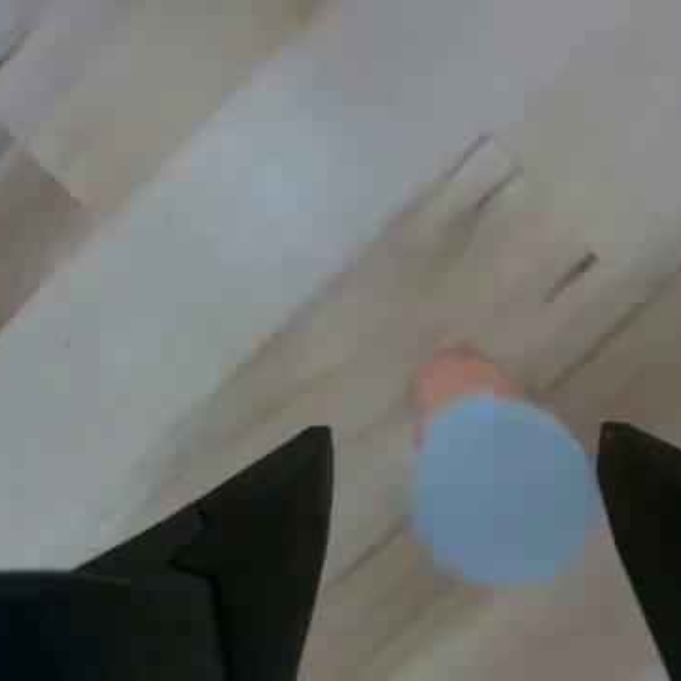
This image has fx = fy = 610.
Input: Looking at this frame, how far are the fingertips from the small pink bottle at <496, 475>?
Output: 25 millimetres
